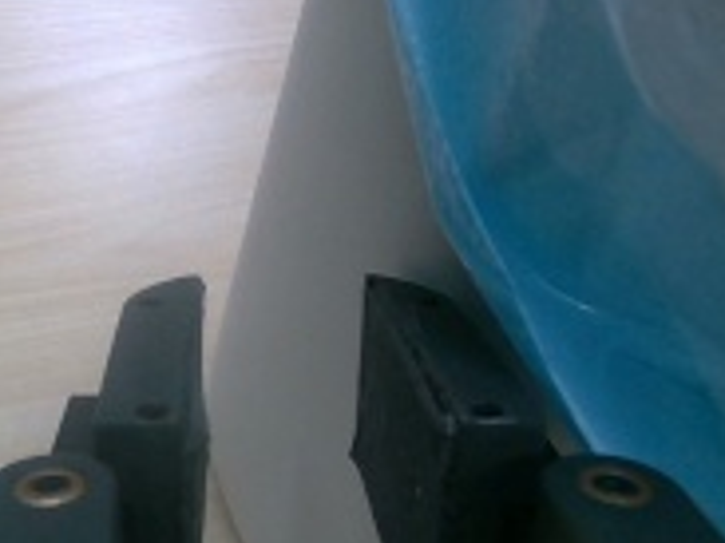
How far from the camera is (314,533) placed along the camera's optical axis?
0.515ft

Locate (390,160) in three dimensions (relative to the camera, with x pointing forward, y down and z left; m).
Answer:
(0.098, -0.012, -0.003)

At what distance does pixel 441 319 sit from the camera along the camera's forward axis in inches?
3.73

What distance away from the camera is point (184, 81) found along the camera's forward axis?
0.954 ft

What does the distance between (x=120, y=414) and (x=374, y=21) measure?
0.163ft

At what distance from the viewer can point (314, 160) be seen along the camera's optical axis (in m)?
0.11

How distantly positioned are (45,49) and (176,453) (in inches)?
9.55

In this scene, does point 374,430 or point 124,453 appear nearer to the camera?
point 124,453

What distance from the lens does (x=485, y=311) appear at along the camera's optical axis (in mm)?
96

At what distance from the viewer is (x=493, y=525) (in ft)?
0.26

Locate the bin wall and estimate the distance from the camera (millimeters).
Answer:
(314,315), 127 millimeters

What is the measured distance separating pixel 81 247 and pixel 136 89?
0.254 feet

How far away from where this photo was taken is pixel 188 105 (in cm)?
28.3

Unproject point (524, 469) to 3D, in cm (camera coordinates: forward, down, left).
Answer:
(8.0, 1.8, -1.4)

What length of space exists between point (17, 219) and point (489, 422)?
0.18 m

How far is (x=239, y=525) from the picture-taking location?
18.0 cm
